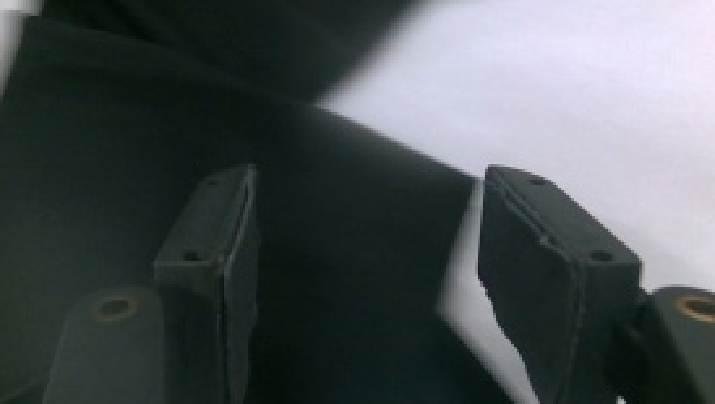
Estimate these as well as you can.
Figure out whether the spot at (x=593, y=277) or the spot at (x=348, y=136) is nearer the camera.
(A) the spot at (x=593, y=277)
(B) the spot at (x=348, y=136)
(A)
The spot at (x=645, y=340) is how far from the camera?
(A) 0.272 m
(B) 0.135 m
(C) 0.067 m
(C)
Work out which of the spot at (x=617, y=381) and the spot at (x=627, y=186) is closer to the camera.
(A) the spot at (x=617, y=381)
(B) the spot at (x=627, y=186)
(A)
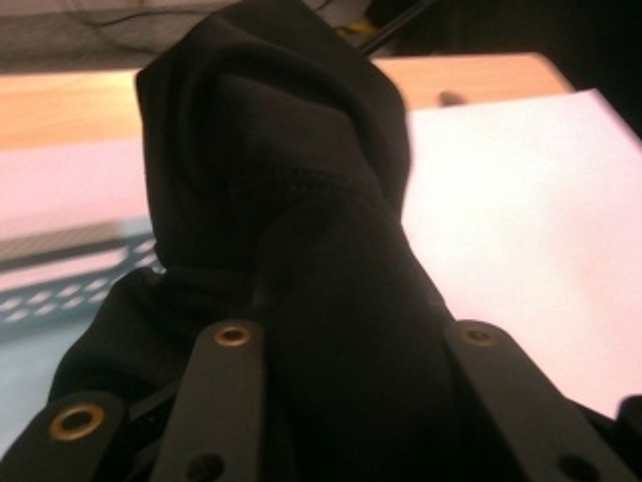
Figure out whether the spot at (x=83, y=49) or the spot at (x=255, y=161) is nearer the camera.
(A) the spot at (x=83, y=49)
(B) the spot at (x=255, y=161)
(B)
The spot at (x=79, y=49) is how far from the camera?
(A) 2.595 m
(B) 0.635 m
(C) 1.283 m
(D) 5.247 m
(C)
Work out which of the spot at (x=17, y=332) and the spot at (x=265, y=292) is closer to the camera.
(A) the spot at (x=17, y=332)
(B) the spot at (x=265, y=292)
(B)
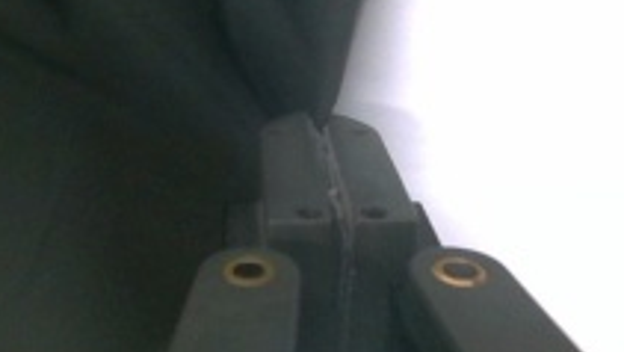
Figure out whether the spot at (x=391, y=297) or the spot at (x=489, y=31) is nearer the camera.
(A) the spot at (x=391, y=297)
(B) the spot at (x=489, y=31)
(A)
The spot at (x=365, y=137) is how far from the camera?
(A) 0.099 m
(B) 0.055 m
(A)
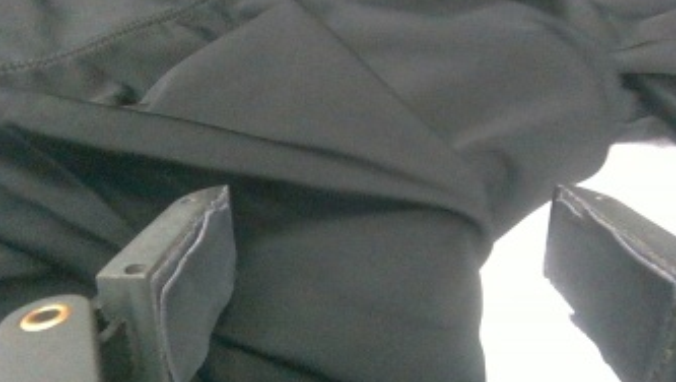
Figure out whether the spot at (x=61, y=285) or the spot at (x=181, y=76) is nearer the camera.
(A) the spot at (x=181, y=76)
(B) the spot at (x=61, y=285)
(B)
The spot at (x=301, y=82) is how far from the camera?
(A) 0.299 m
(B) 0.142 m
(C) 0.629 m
(B)
